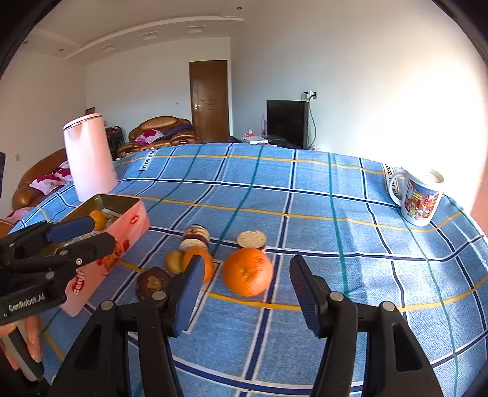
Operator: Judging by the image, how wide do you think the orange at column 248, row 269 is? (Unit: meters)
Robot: 0.046 meters
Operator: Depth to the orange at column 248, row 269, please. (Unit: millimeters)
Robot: 159 millimeters
